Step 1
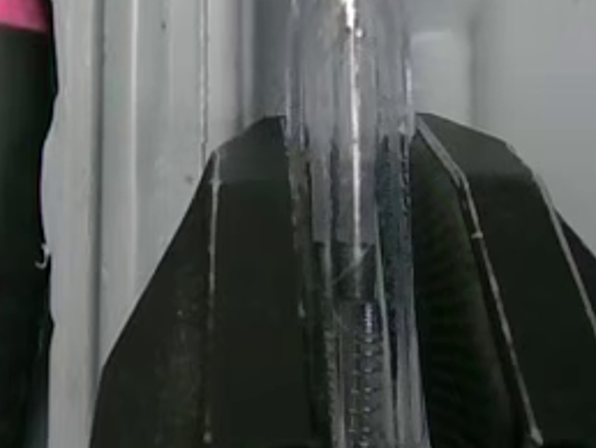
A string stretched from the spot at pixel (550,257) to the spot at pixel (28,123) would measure 5.9 cm.
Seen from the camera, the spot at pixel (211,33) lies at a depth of 9.7 cm.
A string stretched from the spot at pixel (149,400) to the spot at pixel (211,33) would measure 4.7 cm.
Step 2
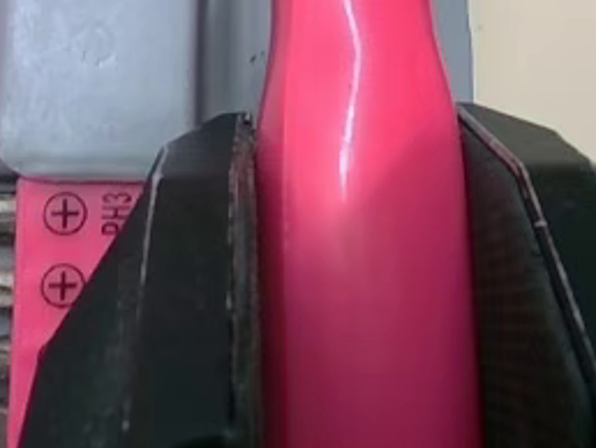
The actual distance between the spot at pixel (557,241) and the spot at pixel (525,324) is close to 0.7 cm.
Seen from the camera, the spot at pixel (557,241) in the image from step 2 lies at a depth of 6.8 cm.
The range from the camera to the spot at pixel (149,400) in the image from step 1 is 6.3 cm.
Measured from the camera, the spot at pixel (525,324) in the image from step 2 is 6.9 cm away.
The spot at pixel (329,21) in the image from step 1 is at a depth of 9.6 cm.
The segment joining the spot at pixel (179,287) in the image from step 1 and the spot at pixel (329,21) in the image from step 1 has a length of 3.8 cm.
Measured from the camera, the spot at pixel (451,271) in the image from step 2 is 8.3 cm away.
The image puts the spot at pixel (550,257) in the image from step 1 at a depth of 7.1 cm.
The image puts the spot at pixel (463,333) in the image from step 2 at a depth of 8.3 cm.
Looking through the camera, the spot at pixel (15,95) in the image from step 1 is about 10.0 cm away.
